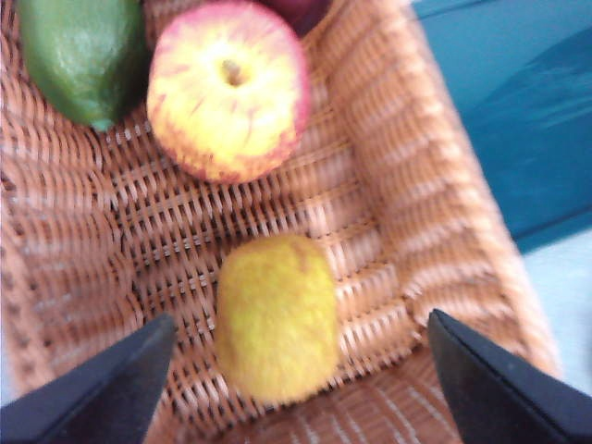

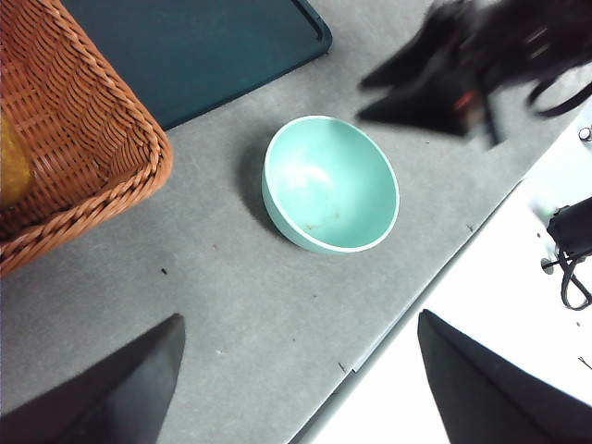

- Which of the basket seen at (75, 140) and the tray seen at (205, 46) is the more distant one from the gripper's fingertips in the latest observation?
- The tray.
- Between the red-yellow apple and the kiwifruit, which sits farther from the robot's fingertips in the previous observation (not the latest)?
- The red-yellow apple.
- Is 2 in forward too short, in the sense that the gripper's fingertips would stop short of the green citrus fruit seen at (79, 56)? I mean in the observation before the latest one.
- Yep.
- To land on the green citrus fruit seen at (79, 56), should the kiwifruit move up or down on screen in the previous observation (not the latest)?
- Up.
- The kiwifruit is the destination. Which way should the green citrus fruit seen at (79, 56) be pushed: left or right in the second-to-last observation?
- Right.
